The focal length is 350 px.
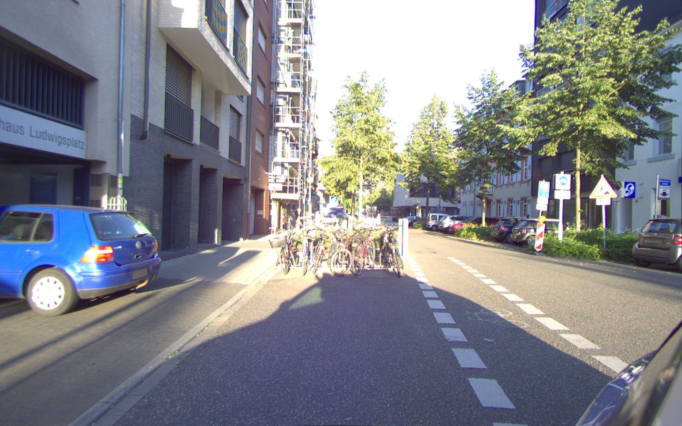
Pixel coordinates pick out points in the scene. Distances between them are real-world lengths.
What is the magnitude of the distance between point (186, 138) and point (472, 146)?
67.9 feet

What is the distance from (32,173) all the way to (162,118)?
297 cm

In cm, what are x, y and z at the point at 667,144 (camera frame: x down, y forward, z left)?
(-304, 1723, -1621)

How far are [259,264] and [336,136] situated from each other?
6.06m

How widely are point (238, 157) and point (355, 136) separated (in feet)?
18.6

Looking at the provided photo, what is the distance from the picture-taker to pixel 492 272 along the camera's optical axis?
28.0 ft

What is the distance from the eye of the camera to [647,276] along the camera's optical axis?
850cm

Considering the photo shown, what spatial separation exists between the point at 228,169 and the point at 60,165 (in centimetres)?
725

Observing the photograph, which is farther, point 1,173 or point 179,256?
point 179,256

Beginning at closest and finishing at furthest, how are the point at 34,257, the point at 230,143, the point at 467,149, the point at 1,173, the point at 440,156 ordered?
the point at 34,257
the point at 1,173
the point at 230,143
the point at 467,149
the point at 440,156

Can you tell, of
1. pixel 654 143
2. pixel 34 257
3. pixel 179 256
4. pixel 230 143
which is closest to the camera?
pixel 34 257

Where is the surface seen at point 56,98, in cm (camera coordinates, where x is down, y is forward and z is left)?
(-185, 612, 486)

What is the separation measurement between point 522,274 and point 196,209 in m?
9.51

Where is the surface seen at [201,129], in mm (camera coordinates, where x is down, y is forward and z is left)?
(-2891, 13307, 5093)

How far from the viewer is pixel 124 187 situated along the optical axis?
25.0ft

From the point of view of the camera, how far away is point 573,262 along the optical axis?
35.7ft

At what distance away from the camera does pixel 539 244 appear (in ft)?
45.5

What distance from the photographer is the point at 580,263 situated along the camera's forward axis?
1072 centimetres

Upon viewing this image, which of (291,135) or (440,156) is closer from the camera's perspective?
(291,135)

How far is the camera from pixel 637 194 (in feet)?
58.6

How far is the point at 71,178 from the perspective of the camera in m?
7.32

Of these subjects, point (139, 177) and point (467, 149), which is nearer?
point (139, 177)

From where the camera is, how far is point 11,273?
4646 millimetres
